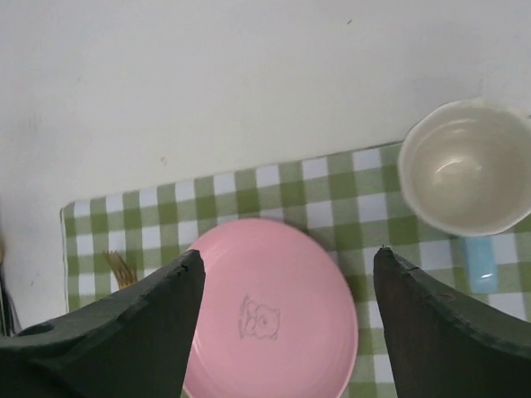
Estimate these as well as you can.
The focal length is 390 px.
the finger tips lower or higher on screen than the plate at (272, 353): higher
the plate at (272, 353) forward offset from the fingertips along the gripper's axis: 52 mm
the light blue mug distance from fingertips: 244 mm
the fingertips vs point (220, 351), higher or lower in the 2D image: higher
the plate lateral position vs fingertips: left by 19 mm
